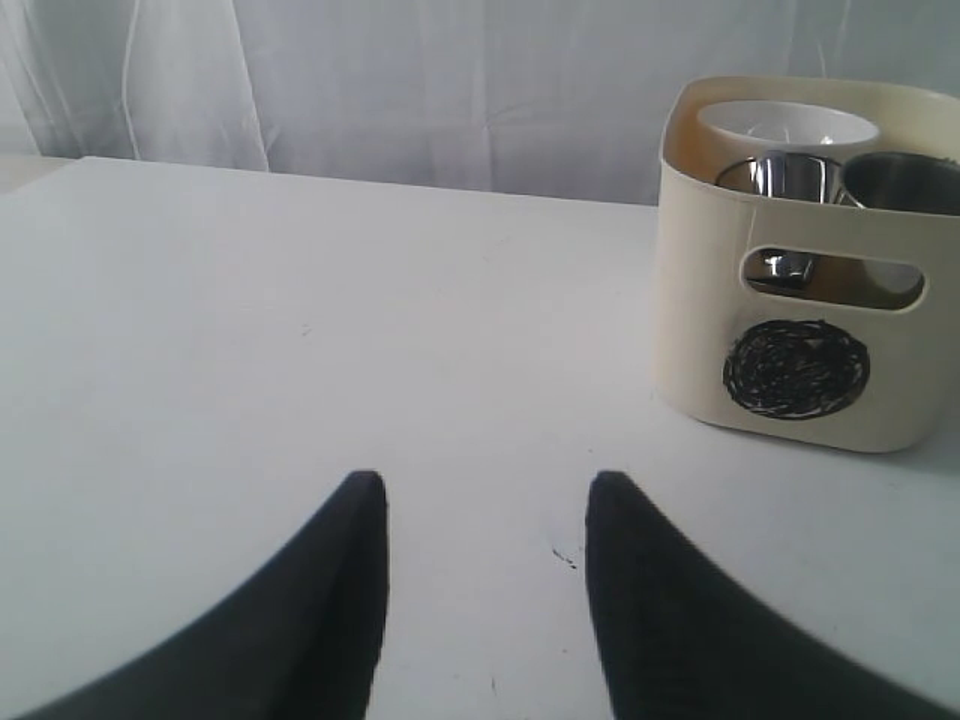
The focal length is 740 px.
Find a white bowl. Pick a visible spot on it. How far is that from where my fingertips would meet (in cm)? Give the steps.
Where the fingertips would meet: pixel (487, 523), depth ≈ 12.0 cm
White bowl: pixel (741, 128), depth ≈ 57.8 cm
Ahead = object depth - fingertip depth = 57.8 - 12.0 = 45.8 cm
Right of the fingertips ≈ 20.4 cm
Down from the fingertips ≈ -18.6 cm
Straight-line distance = √(ahead² + right² + down²) = √(45.8² + 20.4² + (-18.6)²) = 53.5 cm
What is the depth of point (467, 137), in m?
0.817
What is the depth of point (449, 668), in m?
0.308
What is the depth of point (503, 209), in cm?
74.4
